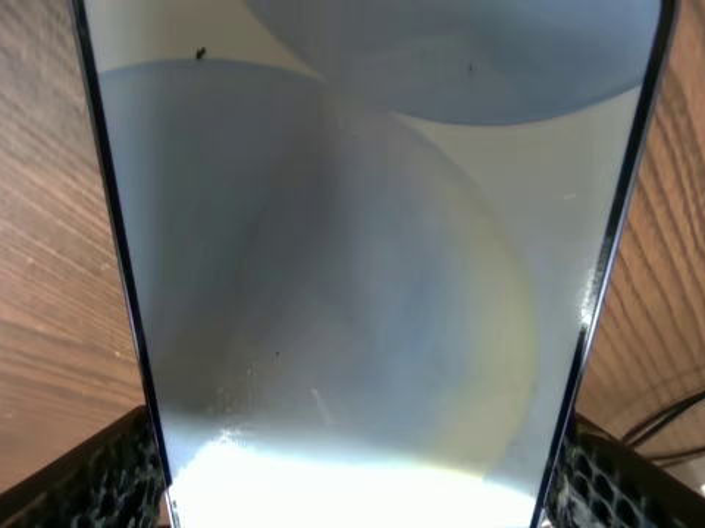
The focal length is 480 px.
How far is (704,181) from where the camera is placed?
17.8 centimetres

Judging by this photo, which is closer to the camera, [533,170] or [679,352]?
[533,170]

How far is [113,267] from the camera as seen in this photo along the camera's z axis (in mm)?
177

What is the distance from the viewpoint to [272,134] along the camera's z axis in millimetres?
67

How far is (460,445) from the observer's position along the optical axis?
85 mm

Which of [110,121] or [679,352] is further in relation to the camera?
[679,352]

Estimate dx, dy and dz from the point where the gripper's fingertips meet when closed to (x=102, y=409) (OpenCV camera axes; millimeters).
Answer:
(-133, 43, 157)

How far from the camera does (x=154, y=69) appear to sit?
2.52 inches

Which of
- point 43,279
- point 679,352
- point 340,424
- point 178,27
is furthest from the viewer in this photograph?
point 679,352

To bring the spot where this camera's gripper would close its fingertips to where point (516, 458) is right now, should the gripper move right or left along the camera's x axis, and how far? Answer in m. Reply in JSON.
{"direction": "right", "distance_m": 0.028}

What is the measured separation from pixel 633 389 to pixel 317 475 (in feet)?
0.981

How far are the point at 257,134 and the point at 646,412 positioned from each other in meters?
0.385

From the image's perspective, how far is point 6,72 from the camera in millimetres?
123

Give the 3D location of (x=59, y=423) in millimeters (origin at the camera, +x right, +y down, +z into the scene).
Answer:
(-157, 85, 258)

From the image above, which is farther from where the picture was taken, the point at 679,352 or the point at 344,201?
the point at 679,352

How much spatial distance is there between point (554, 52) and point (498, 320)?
39 millimetres

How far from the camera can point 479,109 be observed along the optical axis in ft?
0.209

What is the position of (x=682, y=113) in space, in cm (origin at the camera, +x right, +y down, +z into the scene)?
(10.9, -5.0, 15.4)

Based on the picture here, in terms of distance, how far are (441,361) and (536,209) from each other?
0.095ft

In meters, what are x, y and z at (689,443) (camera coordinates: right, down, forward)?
(0.303, 0.162, 0.416)

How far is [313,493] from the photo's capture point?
0.091 meters

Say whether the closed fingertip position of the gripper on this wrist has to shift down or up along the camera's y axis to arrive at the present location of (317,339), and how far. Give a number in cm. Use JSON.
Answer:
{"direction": "up", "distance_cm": 2.1}

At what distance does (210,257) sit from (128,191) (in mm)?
15

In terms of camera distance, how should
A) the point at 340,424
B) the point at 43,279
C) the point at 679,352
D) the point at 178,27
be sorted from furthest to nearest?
1. the point at 679,352
2. the point at 43,279
3. the point at 340,424
4. the point at 178,27

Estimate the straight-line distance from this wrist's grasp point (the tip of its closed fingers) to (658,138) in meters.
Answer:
0.145

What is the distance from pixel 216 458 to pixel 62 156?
0.105 metres

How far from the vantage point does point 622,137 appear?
63 mm
